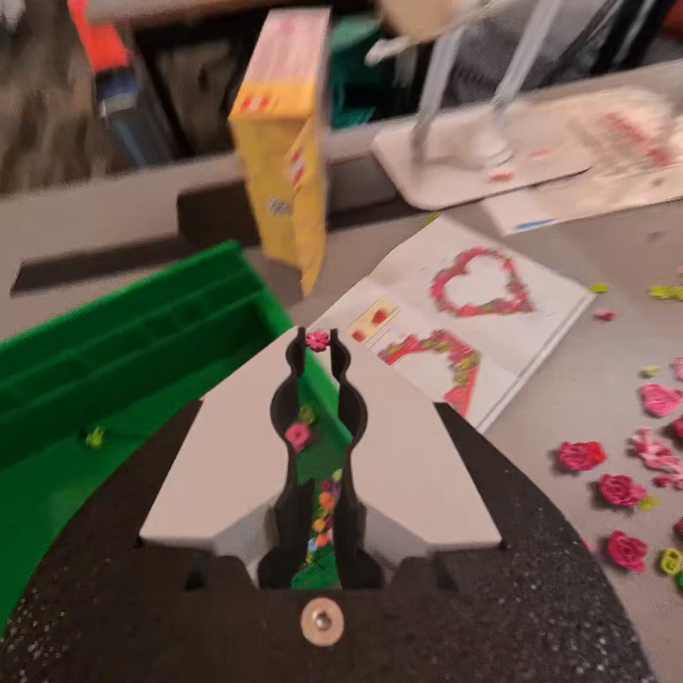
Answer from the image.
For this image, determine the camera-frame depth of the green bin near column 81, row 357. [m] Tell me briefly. Around 0.244m.
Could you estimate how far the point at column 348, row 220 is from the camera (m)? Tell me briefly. Maybe 0.422m.
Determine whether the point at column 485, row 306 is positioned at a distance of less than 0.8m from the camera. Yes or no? Yes.
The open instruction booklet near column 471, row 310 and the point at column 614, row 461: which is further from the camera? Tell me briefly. The open instruction booklet near column 471, row 310.
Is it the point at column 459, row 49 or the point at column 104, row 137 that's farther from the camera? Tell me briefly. Looks like the point at column 459, row 49.
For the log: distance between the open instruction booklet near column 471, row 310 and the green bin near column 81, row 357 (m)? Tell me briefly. It's about 0.318m.
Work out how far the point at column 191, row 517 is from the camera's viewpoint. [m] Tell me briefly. I'd say 0.063m.
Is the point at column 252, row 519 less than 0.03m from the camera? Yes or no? No.
